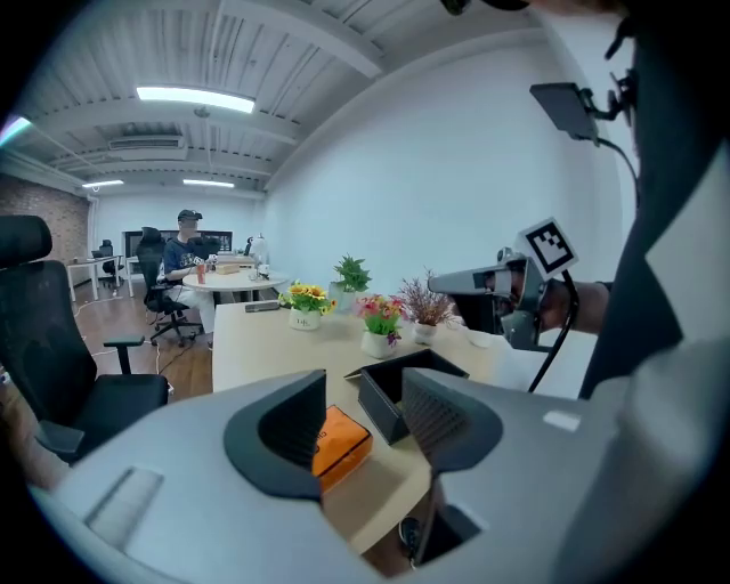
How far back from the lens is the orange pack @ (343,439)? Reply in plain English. 0.6ft from the camera.
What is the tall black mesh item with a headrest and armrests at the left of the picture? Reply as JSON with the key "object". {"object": "office chair"}
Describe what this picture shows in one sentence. A gripper with dark ridged fingers reaches over a pale table holding an orange pack, a black open box and several potted plants, while a person in a cap sits at another table in the background.
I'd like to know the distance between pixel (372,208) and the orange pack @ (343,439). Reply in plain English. approx 4.9ft
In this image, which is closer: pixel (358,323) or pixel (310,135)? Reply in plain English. Pixel (358,323), it seems.
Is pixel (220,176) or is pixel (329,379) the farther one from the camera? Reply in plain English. It would be pixel (220,176).
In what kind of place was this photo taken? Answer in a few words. An indoor office or workspace
